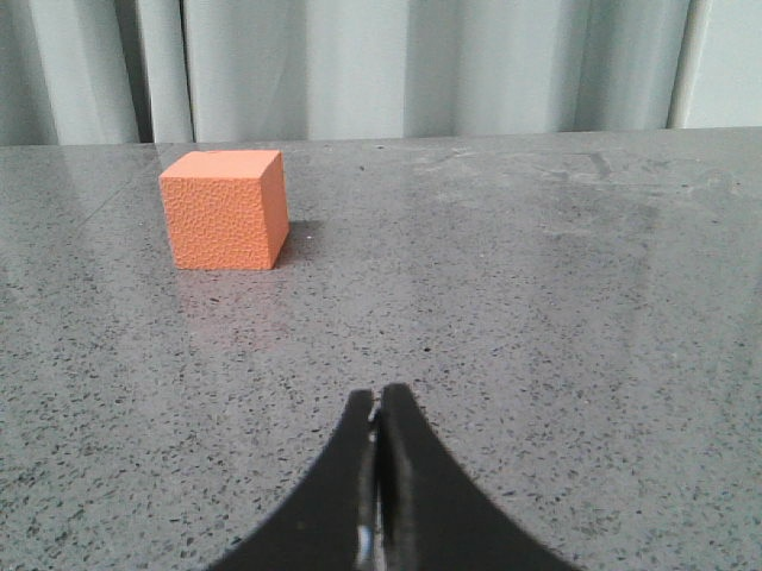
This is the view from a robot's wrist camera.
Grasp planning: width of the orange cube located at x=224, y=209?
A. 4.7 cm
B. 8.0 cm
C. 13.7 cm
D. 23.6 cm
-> B.
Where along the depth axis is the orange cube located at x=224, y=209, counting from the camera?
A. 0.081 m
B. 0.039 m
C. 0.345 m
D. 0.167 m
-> C.
